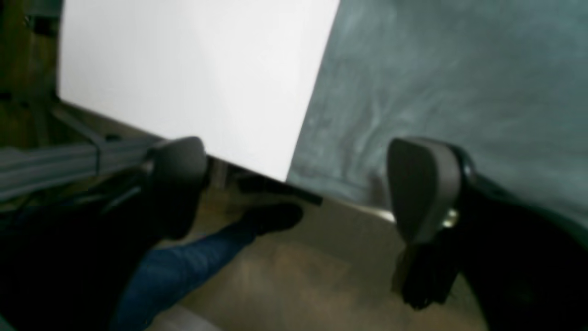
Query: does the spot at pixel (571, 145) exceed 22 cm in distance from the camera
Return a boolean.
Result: false
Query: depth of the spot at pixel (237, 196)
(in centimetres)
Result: The spot at pixel (237, 196) sits about 99.9 cm away.
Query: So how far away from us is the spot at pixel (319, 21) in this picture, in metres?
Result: I'd estimate 0.150 m.
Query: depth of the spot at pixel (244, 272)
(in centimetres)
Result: It's about 105.3 cm away.
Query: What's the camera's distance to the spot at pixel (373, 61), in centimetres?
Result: The camera is 14.6 cm from the spot at pixel (373, 61).
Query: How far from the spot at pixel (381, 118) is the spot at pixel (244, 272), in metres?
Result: ~1.056 m
